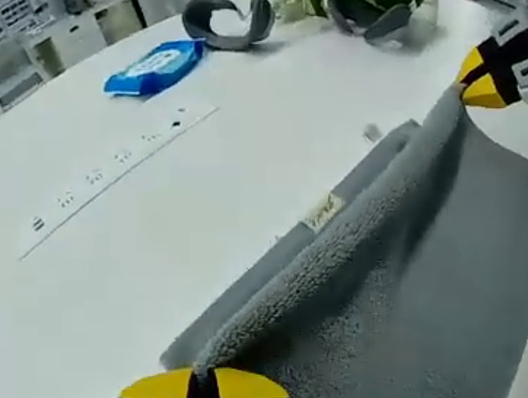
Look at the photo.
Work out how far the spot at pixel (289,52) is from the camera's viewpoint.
About 49.1 centimetres
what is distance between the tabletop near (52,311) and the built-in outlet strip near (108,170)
About 17.2 centimetres
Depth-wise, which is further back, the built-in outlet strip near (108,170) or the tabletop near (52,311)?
The built-in outlet strip
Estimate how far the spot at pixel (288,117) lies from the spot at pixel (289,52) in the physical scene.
About 21.8 centimetres
